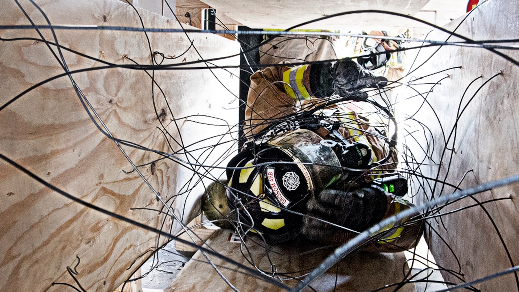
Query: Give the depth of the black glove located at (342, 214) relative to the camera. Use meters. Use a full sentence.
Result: From where the picture was taken, the black glove located at (342, 214) is about 1.35 meters away.
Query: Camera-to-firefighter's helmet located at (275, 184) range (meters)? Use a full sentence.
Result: The range from the camera to the firefighter's helmet located at (275, 184) is 1.38 meters.
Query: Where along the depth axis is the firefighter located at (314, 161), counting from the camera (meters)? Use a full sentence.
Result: Judging by eye, the firefighter located at (314, 161) is 1.43 meters from the camera.
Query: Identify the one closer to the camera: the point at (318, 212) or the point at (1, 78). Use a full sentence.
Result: Between the point at (318, 212) and the point at (1, 78), the one closer to the camera is the point at (1, 78).
